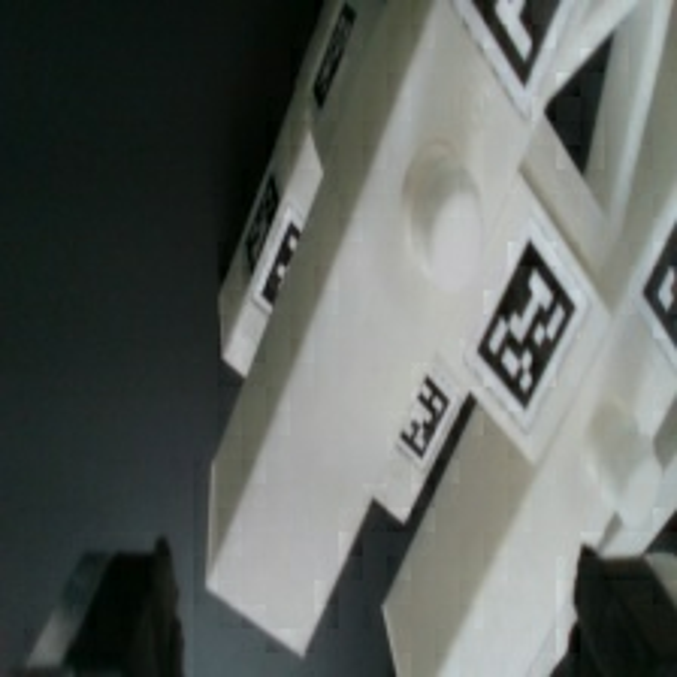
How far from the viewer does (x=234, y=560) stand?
124 mm

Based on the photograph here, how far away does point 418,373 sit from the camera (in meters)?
0.122

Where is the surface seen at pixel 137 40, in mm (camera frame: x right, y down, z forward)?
(-79, -63, 184)

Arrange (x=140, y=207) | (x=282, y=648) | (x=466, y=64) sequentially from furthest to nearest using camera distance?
(x=282, y=648) > (x=140, y=207) > (x=466, y=64)

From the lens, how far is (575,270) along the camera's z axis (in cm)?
12.7

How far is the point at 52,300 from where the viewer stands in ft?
0.662

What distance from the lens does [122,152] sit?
0.633 feet

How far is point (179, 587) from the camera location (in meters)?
0.251

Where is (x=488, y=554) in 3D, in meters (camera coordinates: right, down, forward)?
(0.045, 0.039, 0.149)

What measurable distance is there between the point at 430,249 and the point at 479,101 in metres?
0.026

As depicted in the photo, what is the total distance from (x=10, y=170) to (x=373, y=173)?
0.158m

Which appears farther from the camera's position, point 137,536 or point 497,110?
point 137,536

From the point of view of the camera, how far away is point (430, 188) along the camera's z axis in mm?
100

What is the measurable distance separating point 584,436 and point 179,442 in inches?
6.88

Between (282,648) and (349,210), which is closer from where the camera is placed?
(349,210)

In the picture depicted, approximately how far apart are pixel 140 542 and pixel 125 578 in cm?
17.8

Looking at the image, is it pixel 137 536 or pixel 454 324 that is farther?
pixel 137 536

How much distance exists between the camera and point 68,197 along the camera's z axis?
0.193 metres

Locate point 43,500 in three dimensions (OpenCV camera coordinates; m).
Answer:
(-0.140, 0.044, 0.223)

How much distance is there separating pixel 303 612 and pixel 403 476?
102mm

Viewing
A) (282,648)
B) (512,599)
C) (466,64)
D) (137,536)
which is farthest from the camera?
(282,648)

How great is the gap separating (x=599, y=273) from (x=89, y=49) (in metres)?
0.182

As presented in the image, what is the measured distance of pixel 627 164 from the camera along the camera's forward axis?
132 millimetres
